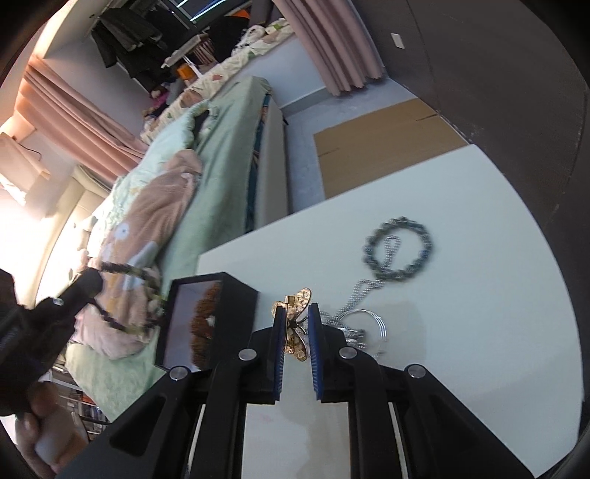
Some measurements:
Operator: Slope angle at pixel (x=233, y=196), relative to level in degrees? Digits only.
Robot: 90
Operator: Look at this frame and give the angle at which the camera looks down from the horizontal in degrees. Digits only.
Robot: 46
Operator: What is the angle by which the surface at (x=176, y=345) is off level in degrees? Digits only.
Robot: 88
